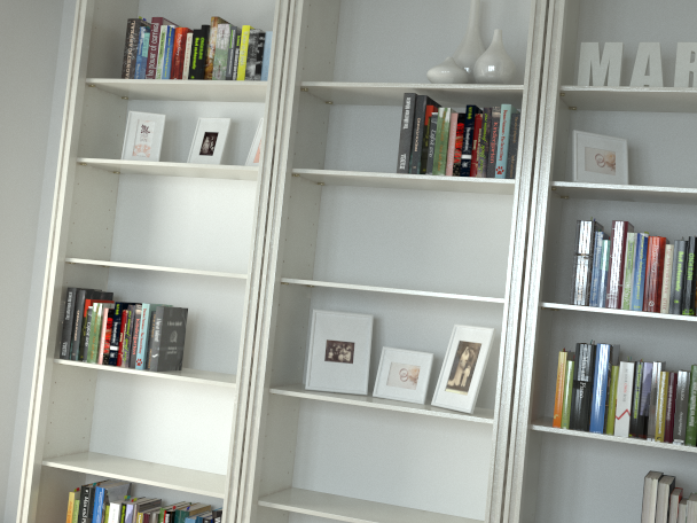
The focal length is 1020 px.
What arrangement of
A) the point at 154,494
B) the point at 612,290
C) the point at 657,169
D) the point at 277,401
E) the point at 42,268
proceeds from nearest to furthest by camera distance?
the point at 612,290
the point at 657,169
the point at 277,401
the point at 154,494
the point at 42,268

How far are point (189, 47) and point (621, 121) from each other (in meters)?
1.74

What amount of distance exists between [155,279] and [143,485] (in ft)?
2.84

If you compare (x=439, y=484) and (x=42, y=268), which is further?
(x=42, y=268)

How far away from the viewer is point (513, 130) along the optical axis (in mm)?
3484

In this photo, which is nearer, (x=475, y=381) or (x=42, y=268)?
(x=475, y=381)

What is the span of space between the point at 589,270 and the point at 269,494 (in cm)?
147

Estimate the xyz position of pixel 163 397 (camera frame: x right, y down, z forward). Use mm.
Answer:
(-776, 569, 4300)

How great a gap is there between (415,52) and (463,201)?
629 mm

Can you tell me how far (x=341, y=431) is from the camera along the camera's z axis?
13.1 ft

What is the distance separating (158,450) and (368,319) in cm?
112

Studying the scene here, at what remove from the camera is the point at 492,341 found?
11.7 feet

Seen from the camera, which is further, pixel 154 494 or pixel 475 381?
pixel 154 494

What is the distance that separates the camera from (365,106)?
4038 mm

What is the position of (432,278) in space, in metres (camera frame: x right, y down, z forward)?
(0.32, 0.06, 3.88)

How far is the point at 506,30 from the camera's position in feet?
12.6

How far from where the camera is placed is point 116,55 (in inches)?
172

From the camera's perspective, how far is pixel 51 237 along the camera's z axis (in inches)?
162

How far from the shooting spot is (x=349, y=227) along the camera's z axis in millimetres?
4029

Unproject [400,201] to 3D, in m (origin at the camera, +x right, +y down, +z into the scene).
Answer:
(0.20, -0.23, 3.95)

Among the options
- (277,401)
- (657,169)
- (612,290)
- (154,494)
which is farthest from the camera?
(154,494)

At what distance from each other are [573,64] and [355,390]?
4.75 feet

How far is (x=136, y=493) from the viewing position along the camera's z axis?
14.2 ft
